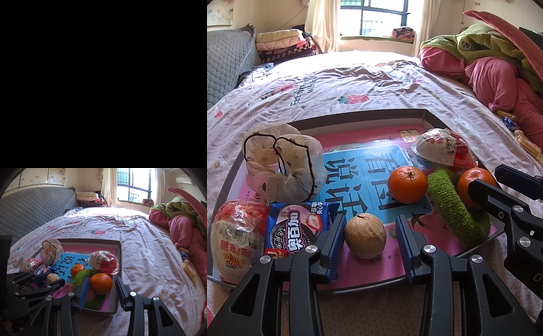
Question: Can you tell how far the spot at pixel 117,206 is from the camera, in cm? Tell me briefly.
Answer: The depth is 218.7 cm.

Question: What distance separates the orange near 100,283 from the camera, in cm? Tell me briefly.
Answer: About 10.7 cm.

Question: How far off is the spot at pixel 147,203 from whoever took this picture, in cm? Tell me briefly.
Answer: The camera is 190.4 cm from the spot at pixel 147,203.

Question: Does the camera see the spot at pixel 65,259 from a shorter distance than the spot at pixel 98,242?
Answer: yes

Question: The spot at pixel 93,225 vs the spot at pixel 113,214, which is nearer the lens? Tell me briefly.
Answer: The spot at pixel 93,225 is closer.

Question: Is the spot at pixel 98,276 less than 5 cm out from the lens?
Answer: no

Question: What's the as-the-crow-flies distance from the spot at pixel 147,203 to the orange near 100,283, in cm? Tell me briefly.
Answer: They're about 303.1 cm apart.

